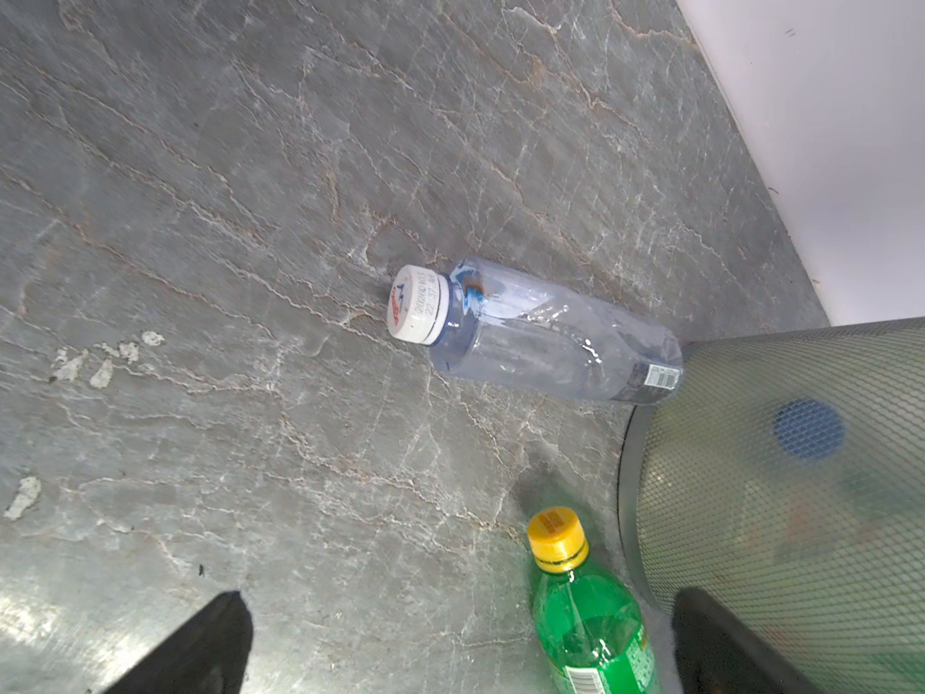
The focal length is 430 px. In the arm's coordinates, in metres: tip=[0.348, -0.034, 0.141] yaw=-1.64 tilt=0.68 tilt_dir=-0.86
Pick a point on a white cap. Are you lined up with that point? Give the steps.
White cap: at (418, 305)
Going straight down, the gripper lands at: (311, 487)
Error right in the image ≈ 0.036 m
Error up in the image ≈ 0.079 m
Image right, in the arm's axes = (cos(yaw), sin(yaw)) = (cos(-1.64), sin(-1.64)) = (-0.069, -0.998)
Image up, in the arm's axes = (-sin(yaw), cos(yaw)) = (0.998, -0.069)
Move = error right × image right + error up × image up = 0.036 × (-0.069, -0.998) + 0.079 × (0.998, -0.069) = (0.076, -0.041) m
New position = tip + move = (0.348, -0.034) + (0.076, -0.041) = (0.424, -0.075) m
Length of the move = √(0.076² + (-0.041)²) = 0.086 m
Lined up (within 0.02 m)? 0.086 ≥ 0.02, so no
